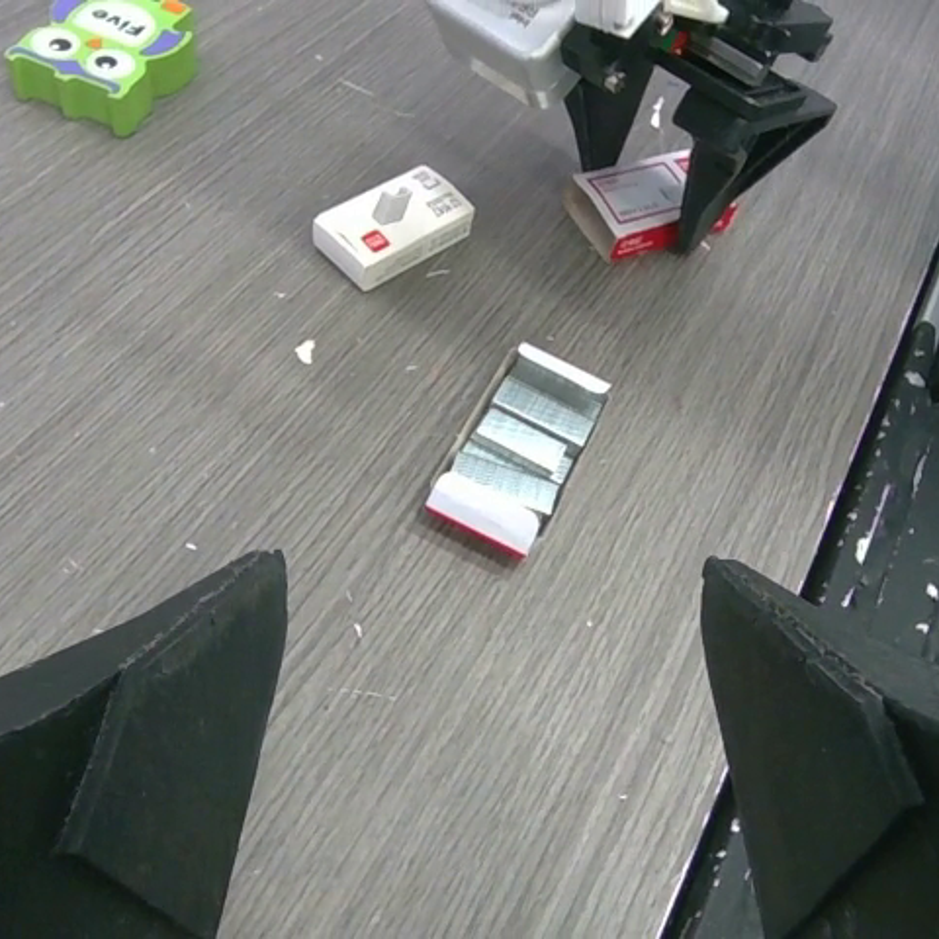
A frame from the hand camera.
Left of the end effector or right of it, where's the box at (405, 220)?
left
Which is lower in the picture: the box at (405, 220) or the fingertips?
the fingertips
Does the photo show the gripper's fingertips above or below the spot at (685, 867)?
above
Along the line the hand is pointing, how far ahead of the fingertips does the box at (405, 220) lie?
around 0.196 m
